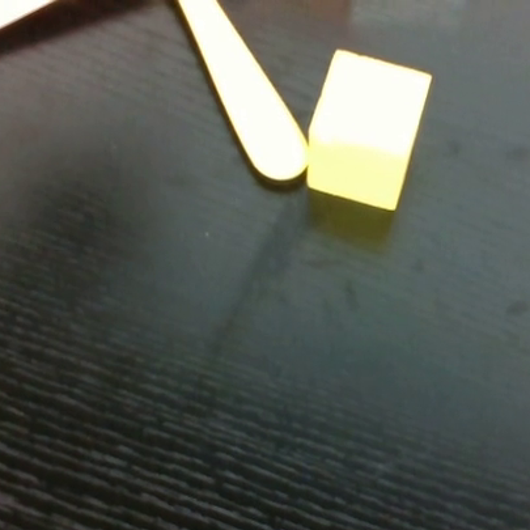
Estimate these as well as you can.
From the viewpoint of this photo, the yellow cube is eleven inches away.
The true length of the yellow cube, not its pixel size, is two inches.
